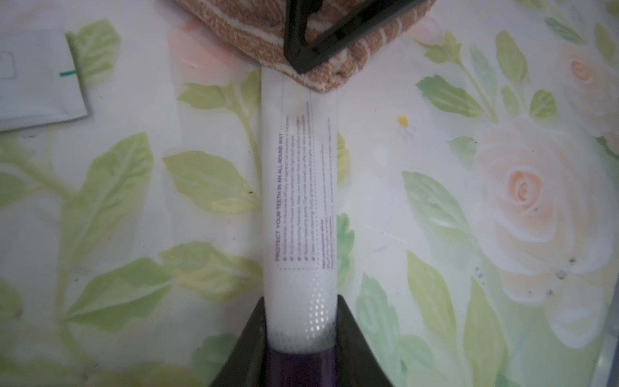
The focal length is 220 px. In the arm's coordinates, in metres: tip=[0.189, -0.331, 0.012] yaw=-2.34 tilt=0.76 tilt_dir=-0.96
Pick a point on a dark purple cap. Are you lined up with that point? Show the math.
Dark purple cap: at (308, 370)
Spot straight below the gripper: (305, 311)
Offset right in the picture: about -0.003 m
Offset up in the picture: about -0.011 m
Picture right, in the arm's axes = (cos(yaw), sin(yaw)) = (cos(-2.34), sin(-2.34)) = (-0.696, -0.718)
Picture up, in the arm's axes = (-sin(yaw), cos(yaw)) = (0.718, -0.696)
Move = offset right * picture right + offset up * picture up = -0.003 * (-0.696, -0.718) + (-0.011) * (0.718, -0.696) = (-0.006, 0.010) m
Target = tip + move = (0.189, -0.331) + (-0.006, 0.010) = (0.183, -0.321) m
Length of the move = sqrt((-0.006)^2 + 0.010^2) = 0.012 m
Lined up (within 0.02 m)? 0.012 < 0.02, so yes
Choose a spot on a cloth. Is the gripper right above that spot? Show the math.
Cloth: at (248, 23)
Spot straight below the gripper: (305, 311)
Offset right in the picture: about -0.032 m
Offset up in the picture: about 0.140 m
Picture right, in the arm's axes = (cos(yaw), sin(yaw)) = (cos(-2.34), sin(-2.34)) = (-0.696, -0.718)
Picture up, in the arm's axes = (-sin(yaw), cos(yaw)) = (0.718, -0.696)
Move = offset right * picture right + offset up * picture up = -0.032 * (-0.696, -0.718) + 0.140 * (0.718, -0.696) = (0.123, -0.074) m
Target = tip + move = (0.189, -0.331) + (0.123, -0.074) = (0.312, -0.405) m
Length of the move = sqrt(0.123^2 + (-0.074)^2) = 0.144 m
Lined up (within 0.02 m)? 0.144 >= 0.02, so no
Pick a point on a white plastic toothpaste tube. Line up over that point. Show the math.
White plastic toothpaste tube: at (299, 112)
Spot straight below the gripper: (305, 311)
Offset right in the picture: about -0.003 m
Offset up in the picture: about 0.092 m
Picture right, in the arm's axes = (cos(yaw), sin(yaw)) = (cos(-2.34), sin(-2.34)) = (-0.696, -0.718)
Picture up, in the arm's axes = (-sin(yaw), cos(yaw)) = (0.718, -0.696)
Move = offset right * picture right + offset up * picture up = -0.003 * (-0.696, -0.718) + 0.092 * (0.718, -0.696) = (0.068, -0.062) m
Target = tip + move = (0.189, -0.331) + (0.068, -0.062) = (0.257, -0.393) m
Length of the move = sqrt(0.068^2 + (-0.062)^2) = 0.092 m
Lined up before the move (within 0.02 m)? 0.092 >= 0.02, so no
